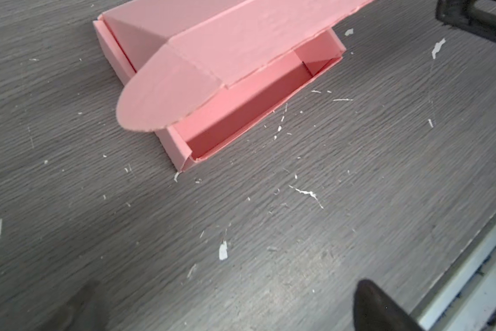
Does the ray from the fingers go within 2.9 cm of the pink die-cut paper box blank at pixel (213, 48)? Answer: No.
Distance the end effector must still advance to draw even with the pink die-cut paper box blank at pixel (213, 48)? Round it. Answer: Approximately 2 in.
